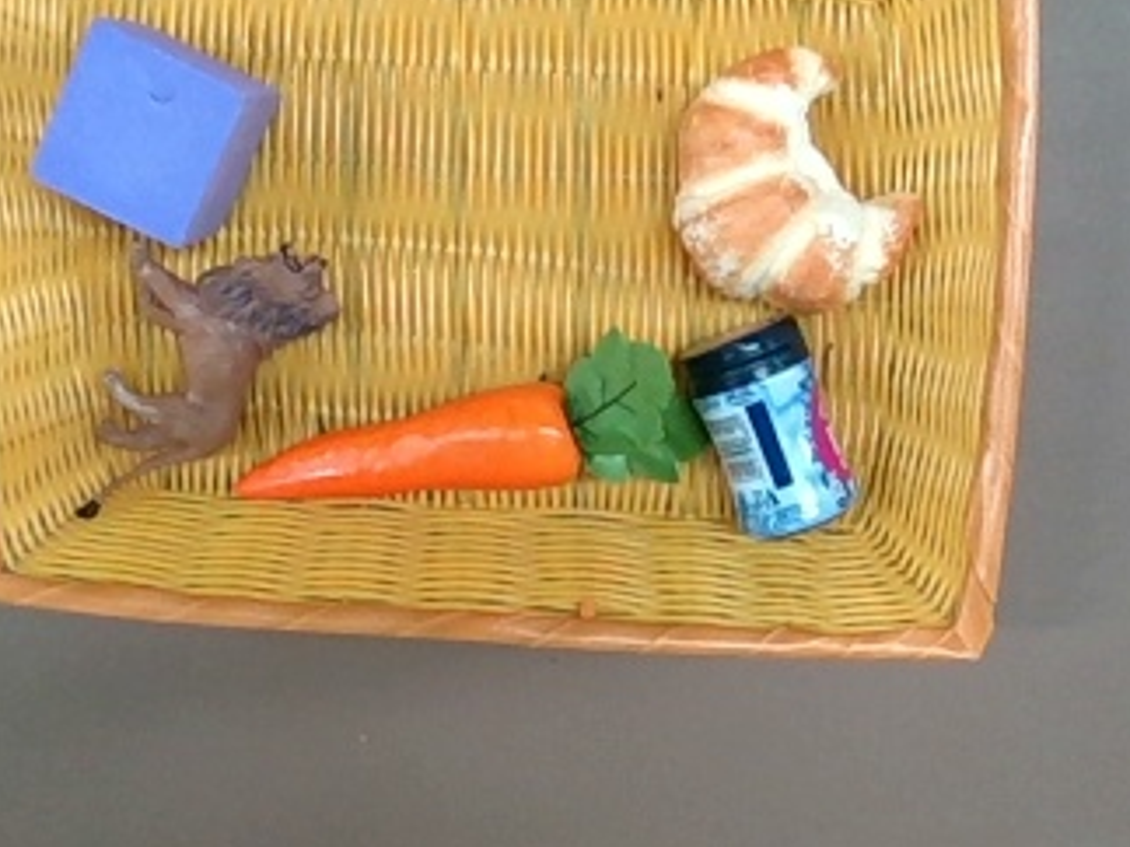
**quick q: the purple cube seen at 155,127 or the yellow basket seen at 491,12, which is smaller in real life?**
purple cube

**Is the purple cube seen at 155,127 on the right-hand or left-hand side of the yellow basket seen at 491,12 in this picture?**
left

